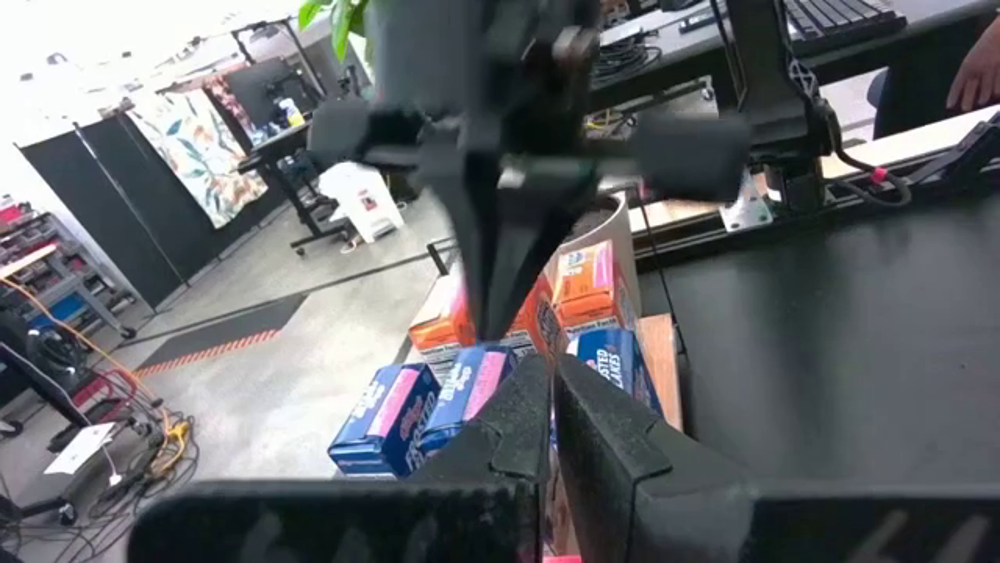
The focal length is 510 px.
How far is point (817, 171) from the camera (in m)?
0.541
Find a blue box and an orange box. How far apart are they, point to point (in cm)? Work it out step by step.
Blue box: pixel (485, 362), depth ≈ 30.2 cm
Orange box: pixel (442, 333), depth ≈ 37.4 cm
Difference in the image plane ≈ 3.5 cm
Depth difference = 37.4 − 30.2 = 7.2 cm
Straight-line distance = √(difference in the image plane² + depth difference²) = √(3.5² + 7.2²) = 8.0 cm
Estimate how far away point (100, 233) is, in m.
4.401
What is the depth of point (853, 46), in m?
0.793
